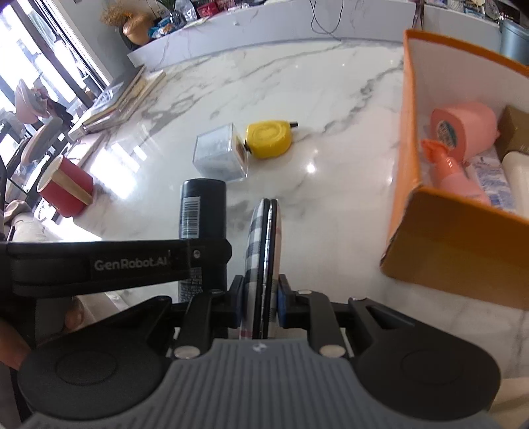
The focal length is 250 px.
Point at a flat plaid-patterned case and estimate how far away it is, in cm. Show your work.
Position in the image: (263, 251)
Endpoints: (245, 267), (278, 270)
Span in the image = √((278 - 245)² + (270 - 267)²) = 33 px
Physical span ≈ 1.7 cm
Depth = focal length · physical span / span in the image = 250 · 1.7 / 33 = 12.9 cm
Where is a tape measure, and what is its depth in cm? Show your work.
Position in the image: (269, 139)
Endpoints: (245, 139), (292, 139)
Span in the image = 292 - 245 = 47 px
Physical span ≈ 5.2 cm
Depth = focal length · physical span / span in the image = 250 · 5.2 / 47 = 27.7 cm
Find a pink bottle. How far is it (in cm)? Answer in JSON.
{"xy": [453, 175], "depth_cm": 16.0}
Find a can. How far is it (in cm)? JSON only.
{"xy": [202, 211], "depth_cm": 17.3}
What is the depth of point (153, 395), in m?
0.039
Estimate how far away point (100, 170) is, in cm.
41.2
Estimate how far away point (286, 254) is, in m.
0.210
